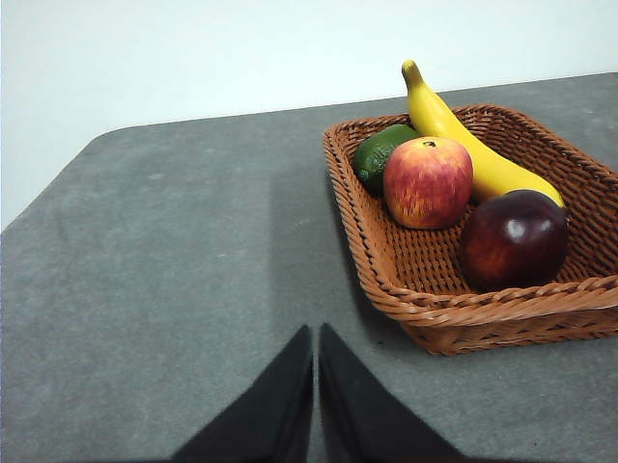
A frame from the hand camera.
Width across the red-orange apple at <428, 171>, please. Use a full sentence.
To fit around the red-orange apple at <428, 171>, the fingers should spread 66 mm.
Which object has the greater depth, the brown wicker basket or the green fruit? Use a full sentence.
Of the brown wicker basket and the green fruit, the more remote from the camera is the green fruit.
If I'm looking through this camera, how far away is the red-orange apple at <428, 171>? Use a full sentence.
Relative to the camera, the red-orange apple at <428, 171> sits at a depth of 322 mm.
